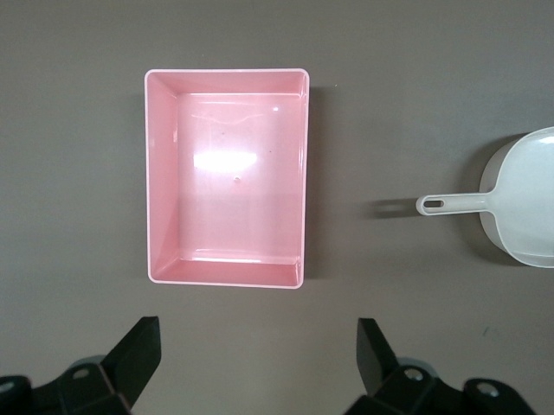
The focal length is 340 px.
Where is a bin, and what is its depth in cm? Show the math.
Position in the image: (161, 173)
Edge pixels: (227, 70), (227, 285)
Apparent size = 285 - 70 = 215 px
Physical size: about 32.8 cm
Distance from the camera = focal length * physical size / apparent size = 340 * 32.8 / 215 = 51.9 cm
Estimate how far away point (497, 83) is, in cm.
55.8
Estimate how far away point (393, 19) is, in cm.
56.0
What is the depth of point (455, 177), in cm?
57.5
